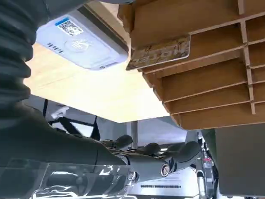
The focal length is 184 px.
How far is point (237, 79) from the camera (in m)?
0.194
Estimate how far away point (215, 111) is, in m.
0.248
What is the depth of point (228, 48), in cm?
16.5
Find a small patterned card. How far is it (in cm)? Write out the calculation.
Pixel: (159, 53)
Edges: (130, 59), (190, 45)
Apparent size = √((190 − 130)² + (59 − 45)²) = 62 px
Actual size ≈ 5.3 cm
Depth = focal length × actual size ÷ apparent size = 184 × 5.3 ÷ 62 = 15.7 cm
